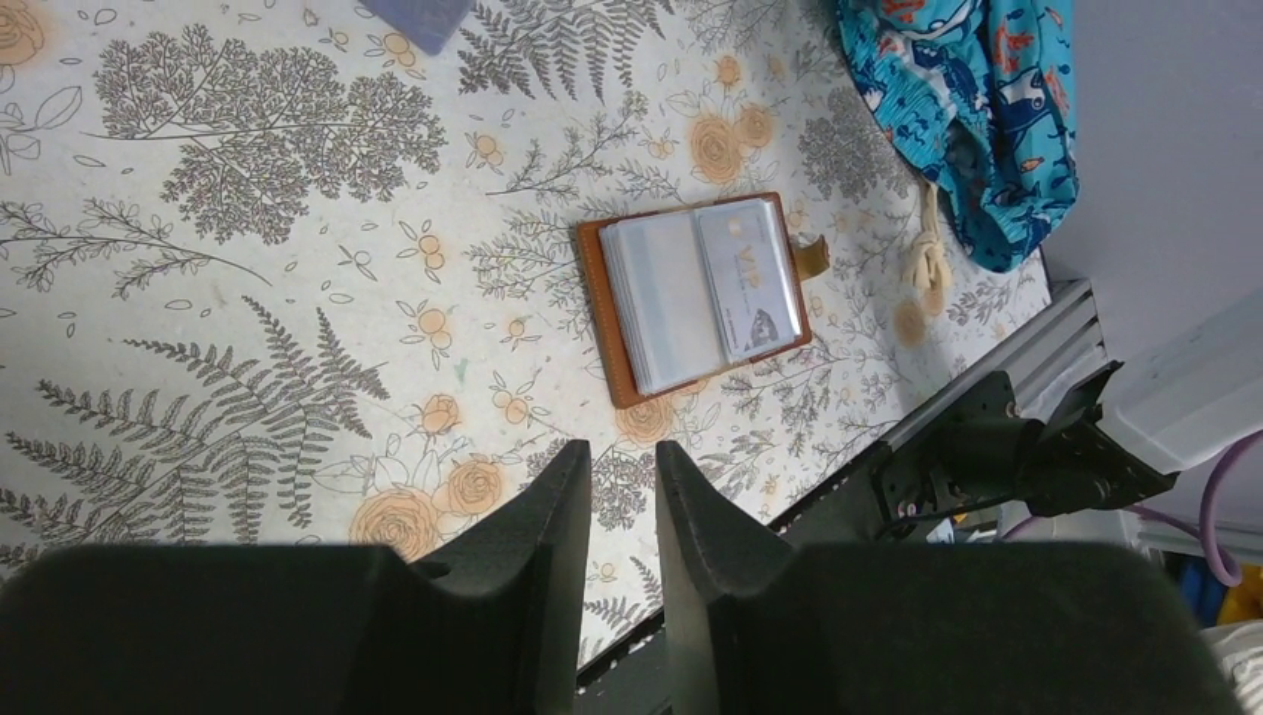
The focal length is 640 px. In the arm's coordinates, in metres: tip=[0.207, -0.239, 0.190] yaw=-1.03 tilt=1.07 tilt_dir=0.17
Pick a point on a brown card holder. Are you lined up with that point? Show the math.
Brown card holder: pixel (615, 361)
Going straight down, the gripper lands at: (418, 430)
Offset right in the picture ≈ 0.104 m
Offset up in the picture ≈ 0.037 m
Picture right, in the arm's axes = (cos(yaw), sin(yaw)) = (cos(-1.03), sin(-1.03)) = (0.515, -0.857)
Picture up, in the arm's axes = (-sin(yaw), cos(yaw)) = (0.857, 0.515)
Move = offset right · picture right + offset up · picture up = 0.104 · (0.515, -0.857) + 0.037 · (0.857, 0.515) = (0.085, -0.070) m
Goal = tip + move = (0.207, -0.239) + (0.085, -0.070) = (0.292, -0.309) m
Length of the move = √(0.085² + (-0.070)²) = 0.110 m
Lined up (within 0.02 m)? 0.110 ≥ 0.02, so no
